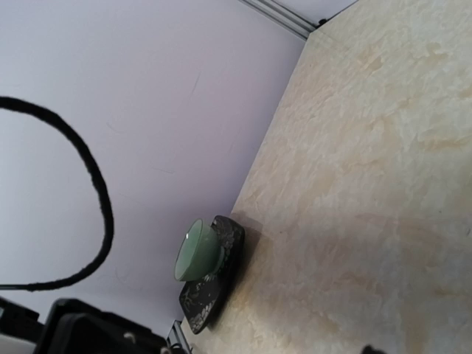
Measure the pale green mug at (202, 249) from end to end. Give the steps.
Physical size ~ 9.6 cm
Edge pixels: (193, 279), (210, 227)
Size in pixels = sqrt((210 - 193)**2 + (279 - 227)**2) = 55 px
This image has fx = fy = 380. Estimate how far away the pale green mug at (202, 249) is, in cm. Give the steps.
Distance from the camera = focal length * physical size / size in pixels = 380 * 9.6 / 55 = 66.3 cm
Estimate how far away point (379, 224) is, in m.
0.345
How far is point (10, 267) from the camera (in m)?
0.679
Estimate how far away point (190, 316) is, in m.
0.637
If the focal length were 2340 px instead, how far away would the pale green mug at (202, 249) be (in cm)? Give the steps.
Distance from the camera = focal length * physical size / size in pixels = 2340 * 9.6 / 55 = 408.4 cm
